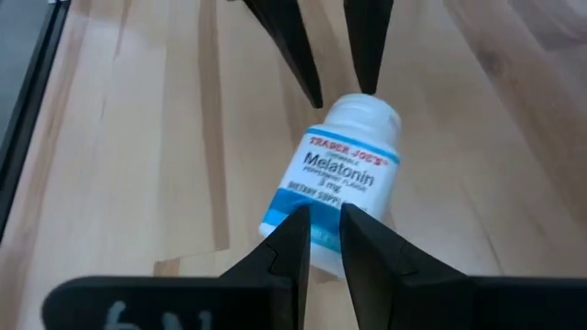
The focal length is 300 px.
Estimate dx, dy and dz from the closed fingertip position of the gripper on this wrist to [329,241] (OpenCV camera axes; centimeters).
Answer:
(0.1, 1.1, 0.9)

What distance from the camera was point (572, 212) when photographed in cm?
15.1

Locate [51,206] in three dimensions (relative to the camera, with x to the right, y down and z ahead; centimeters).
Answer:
(-15.8, 2.5, 18.6)

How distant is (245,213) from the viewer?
0.171 metres

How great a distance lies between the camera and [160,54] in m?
0.239

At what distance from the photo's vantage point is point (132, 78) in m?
0.231

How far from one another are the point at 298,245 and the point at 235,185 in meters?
0.114

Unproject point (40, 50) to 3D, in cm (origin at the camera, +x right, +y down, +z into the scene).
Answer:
(-22.8, -10.3, 25.8)

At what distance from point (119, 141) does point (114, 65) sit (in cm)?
7.9

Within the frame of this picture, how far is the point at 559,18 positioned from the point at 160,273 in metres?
0.311

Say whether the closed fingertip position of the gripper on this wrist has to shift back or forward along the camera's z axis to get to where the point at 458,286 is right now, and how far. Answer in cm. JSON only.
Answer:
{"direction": "back", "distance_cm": 7.0}

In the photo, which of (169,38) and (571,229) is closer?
(571,229)

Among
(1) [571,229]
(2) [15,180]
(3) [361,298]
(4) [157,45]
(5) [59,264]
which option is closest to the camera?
(3) [361,298]

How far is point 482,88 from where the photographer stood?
0.625ft

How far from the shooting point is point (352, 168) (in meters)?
0.131

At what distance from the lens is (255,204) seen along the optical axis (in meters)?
0.172

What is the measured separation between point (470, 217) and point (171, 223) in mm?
165

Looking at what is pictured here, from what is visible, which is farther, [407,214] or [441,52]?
[441,52]

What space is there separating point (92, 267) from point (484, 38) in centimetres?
29.2

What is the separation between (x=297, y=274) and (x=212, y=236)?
0.118 metres

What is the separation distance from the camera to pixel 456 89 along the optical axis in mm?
192

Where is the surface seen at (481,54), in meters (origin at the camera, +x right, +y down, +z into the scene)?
(0.125, -0.078, 0.202)

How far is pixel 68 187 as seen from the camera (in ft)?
0.628

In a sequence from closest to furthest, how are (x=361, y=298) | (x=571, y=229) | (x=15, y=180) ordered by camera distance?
1. (x=361, y=298)
2. (x=571, y=229)
3. (x=15, y=180)

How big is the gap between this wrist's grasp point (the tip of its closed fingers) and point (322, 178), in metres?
0.025

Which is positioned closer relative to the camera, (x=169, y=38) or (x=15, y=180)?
(x=15, y=180)

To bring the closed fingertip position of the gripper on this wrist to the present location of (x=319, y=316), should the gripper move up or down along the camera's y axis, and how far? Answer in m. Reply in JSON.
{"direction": "down", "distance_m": 0.054}
